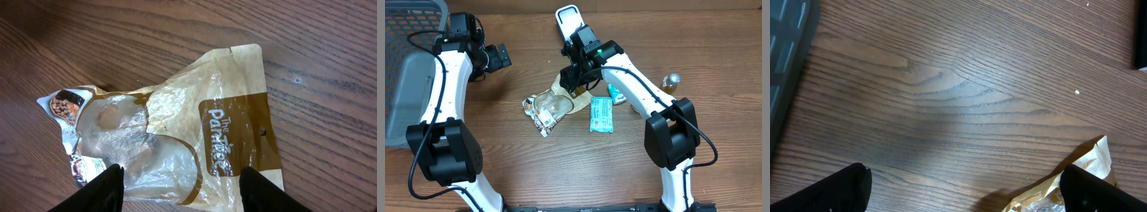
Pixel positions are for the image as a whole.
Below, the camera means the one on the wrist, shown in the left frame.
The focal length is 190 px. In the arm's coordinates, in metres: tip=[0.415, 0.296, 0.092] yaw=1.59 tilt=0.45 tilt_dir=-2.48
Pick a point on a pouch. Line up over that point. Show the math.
Pouch: pixel (176, 118)
Spot straight below the gripper: (208, 143)
Gap right in the picture ≈ -0.028 m
Gap up in the picture ≈ 0.020 m
Picture right, in the arm's axes = (cos(yaw), sin(yaw)) = (cos(1.59), sin(1.59)) = (-0.019, 1.000)
Picture up, in the arm's axes = (-sin(yaw), cos(yaw)) = (-1.000, -0.019)
Move = gap right × picture right + gap up × picture up = -0.028 × (-0.019, 1.000) + 0.020 × (-1.000, -0.019) = (-0.019, -0.028) m
Goal = tip + move = (0.415, 0.296) + (-0.019, -0.028) = (0.396, 0.268) m
Distance to move = √((-0.019)² + (-0.028)²) = 0.034 m
Lined up to begin with (within 0.02 m)? 0.034 ≥ 0.02, so no
